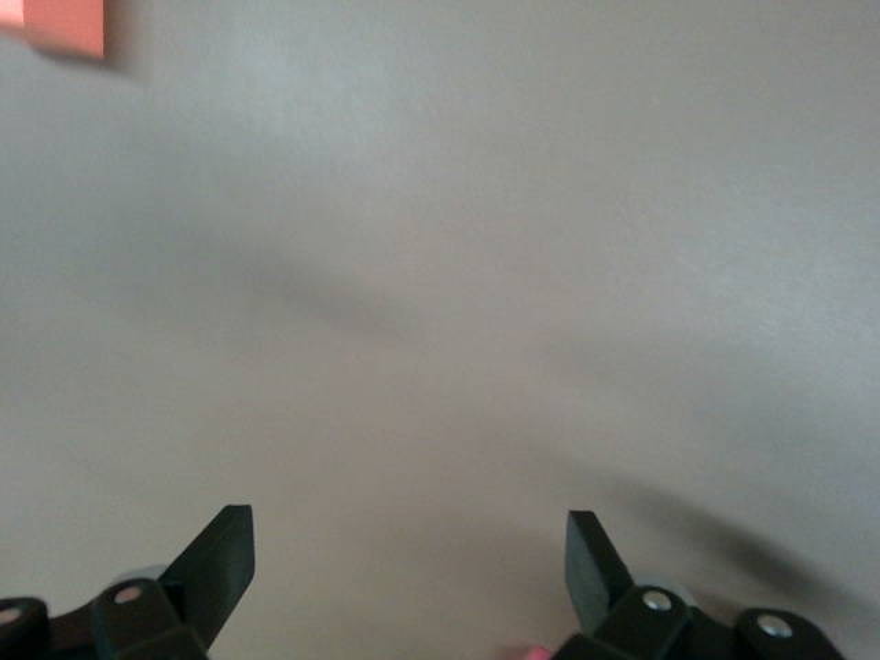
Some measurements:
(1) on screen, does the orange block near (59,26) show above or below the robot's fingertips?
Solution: Above
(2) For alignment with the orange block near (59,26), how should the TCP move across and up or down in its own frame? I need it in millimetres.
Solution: Left by 234 millimetres, up by 243 millimetres
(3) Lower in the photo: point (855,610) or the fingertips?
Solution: Point (855,610)
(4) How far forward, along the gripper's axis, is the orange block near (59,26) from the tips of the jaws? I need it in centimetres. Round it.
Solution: Roughly 19 centimetres
